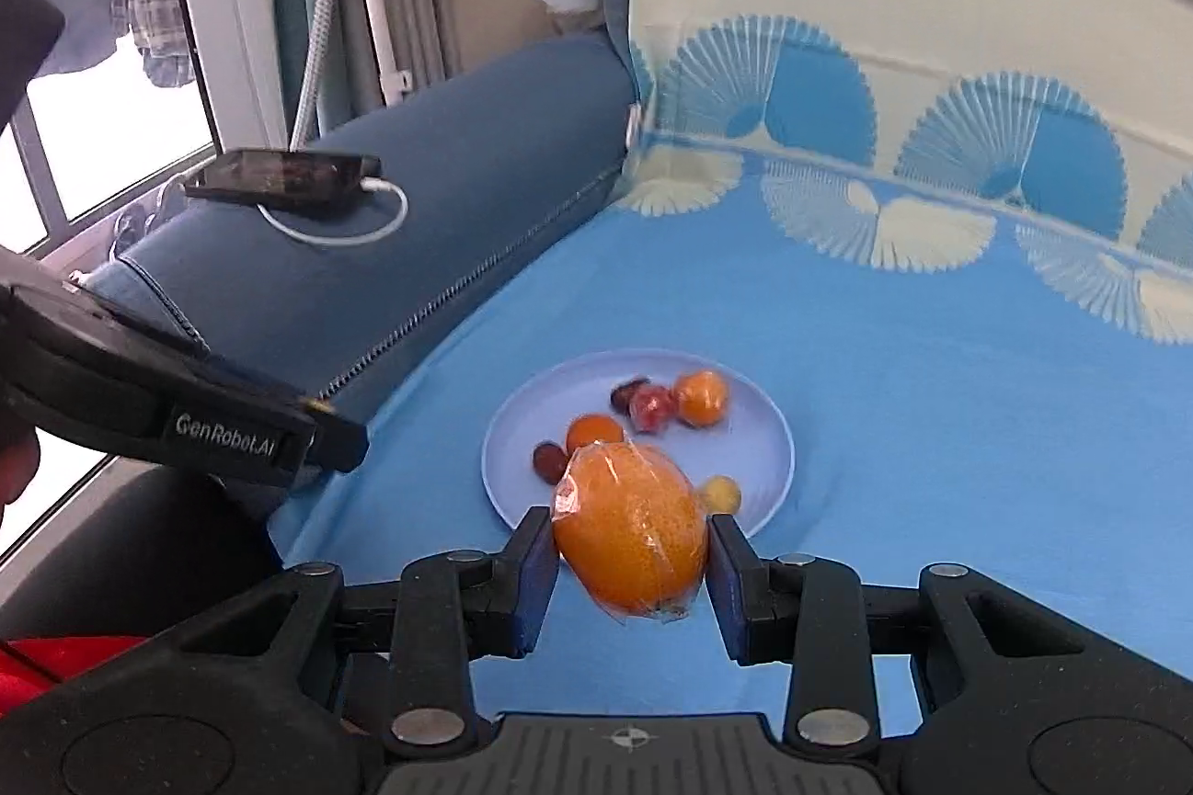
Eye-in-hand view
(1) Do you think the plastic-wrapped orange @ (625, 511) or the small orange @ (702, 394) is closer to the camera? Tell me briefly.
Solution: Going with the plastic-wrapped orange.
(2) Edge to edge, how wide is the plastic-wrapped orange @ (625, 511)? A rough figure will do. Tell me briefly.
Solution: 3 cm wide.
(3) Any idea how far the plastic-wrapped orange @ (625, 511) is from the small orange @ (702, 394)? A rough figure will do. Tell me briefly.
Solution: About 34 cm.
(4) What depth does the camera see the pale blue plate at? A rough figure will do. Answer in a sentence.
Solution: It's roughly 45 cm from the lens.
